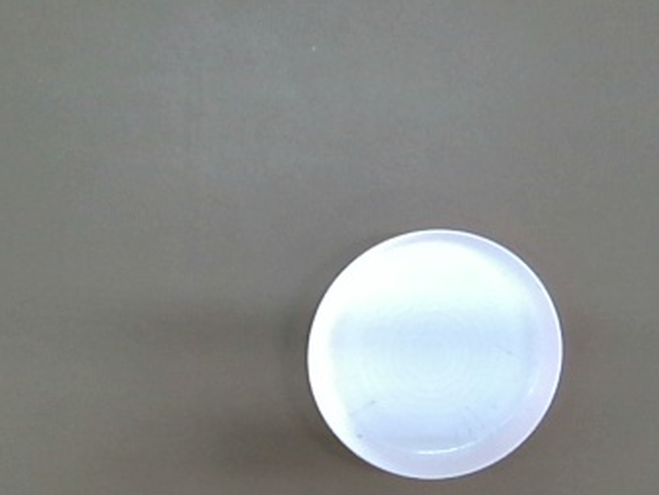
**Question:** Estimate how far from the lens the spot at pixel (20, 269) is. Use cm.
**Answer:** The spot at pixel (20, 269) sits about 55.5 centimeters away.

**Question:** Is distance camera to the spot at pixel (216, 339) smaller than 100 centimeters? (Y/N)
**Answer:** Y.

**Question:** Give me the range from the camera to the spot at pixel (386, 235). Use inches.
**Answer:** 21.9 inches from the camera.

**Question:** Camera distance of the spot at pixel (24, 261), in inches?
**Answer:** Maybe 21.8 inches.

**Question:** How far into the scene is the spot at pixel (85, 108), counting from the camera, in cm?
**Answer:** 55.0 centimeters from the camera.

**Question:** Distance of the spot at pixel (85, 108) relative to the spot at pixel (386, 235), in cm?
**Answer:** I get 23.3 centimeters.

